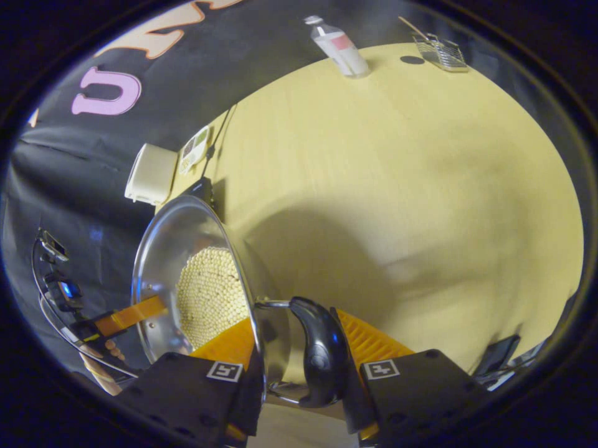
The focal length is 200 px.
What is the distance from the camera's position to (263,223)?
33.5cm

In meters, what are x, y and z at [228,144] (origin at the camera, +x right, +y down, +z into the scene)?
(-0.181, -0.236, 0.457)

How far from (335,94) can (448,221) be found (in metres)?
0.33

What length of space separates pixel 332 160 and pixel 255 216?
0.565 ft

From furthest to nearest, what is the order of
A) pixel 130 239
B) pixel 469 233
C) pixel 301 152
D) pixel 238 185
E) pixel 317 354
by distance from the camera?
pixel 130 239, pixel 238 185, pixel 301 152, pixel 469 233, pixel 317 354

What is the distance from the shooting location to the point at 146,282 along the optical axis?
0.23 meters

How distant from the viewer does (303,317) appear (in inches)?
4.10

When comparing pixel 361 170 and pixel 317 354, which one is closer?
pixel 317 354

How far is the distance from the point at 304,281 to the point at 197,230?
165mm

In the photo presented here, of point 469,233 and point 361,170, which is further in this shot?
point 361,170

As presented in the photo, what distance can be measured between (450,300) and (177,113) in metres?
0.83

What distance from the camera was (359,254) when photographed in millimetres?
240

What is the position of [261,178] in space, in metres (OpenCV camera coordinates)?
(-0.070, -0.098, 0.361)

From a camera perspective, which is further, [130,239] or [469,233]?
[130,239]

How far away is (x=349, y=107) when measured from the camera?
28.7 centimetres

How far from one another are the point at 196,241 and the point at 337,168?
0.23 m

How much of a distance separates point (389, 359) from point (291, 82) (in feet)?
1.91

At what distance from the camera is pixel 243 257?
4.97 inches

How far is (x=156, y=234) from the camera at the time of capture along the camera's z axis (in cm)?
23.3

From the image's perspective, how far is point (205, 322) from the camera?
212 mm

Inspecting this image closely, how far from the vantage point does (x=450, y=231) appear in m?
0.18

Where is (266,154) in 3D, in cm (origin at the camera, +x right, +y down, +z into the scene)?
(-6.4, -15.5, 36.8)

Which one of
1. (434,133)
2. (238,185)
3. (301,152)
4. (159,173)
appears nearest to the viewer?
(434,133)
